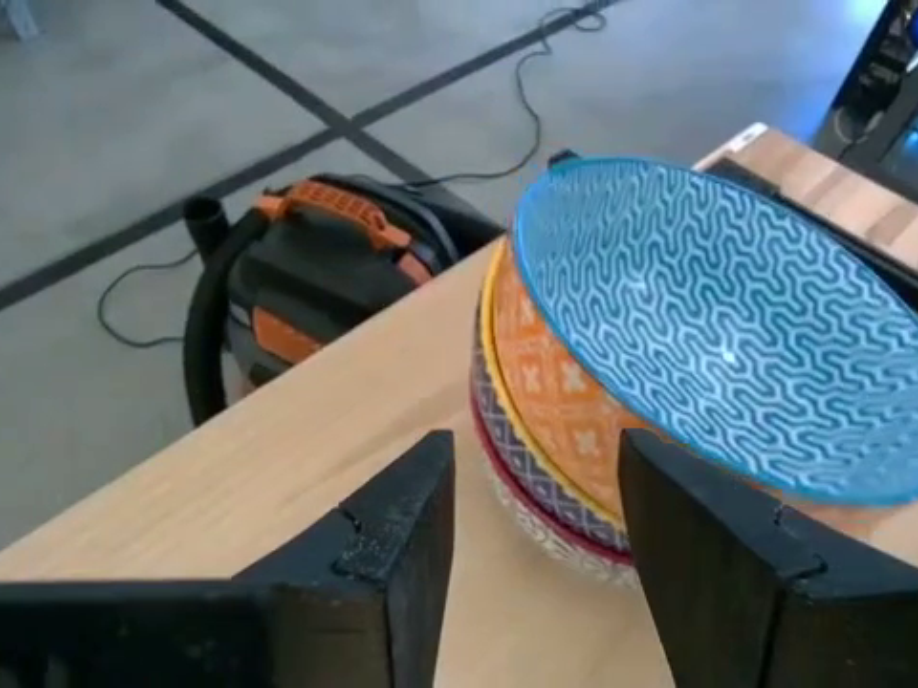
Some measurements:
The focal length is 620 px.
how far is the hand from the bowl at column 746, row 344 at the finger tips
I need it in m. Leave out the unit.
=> 0.109
